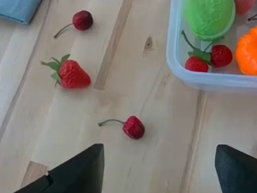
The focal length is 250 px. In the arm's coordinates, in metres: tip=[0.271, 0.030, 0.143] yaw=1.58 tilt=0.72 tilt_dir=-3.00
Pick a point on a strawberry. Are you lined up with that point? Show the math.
Strawberry: pixel (70, 74)
Spot straight below the gripper: (166, 183)
Offset right in the picture ~ -0.098 m
Offset up in the picture ~ 0.112 m
Picture right, in the arm's axes = (cos(yaw), sin(yaw)) = (cos(1.58), sin(1.58)) = (-0.009, 1.000)
Picture up, in the arm's axes = (-sin(yaw), cos(yaw)) = (-1.000, -0.009)
Move = offset right * picture right + offset up * picture up = -0.098 * (-0.009, 1.000) + 0.112 * (-1.000, -0.009) = (-0.111, -0.099) m
Goal = tip + move = (0.271, 0.030) + (-0.111, -0.099) = (0.160, -0.069) m
Length of the move = sqrt((-0.111)**2 + (-0.099)**2) = 0.149 m
Lined up (within 0.02 m)? 0.149 >= 0.02, so no
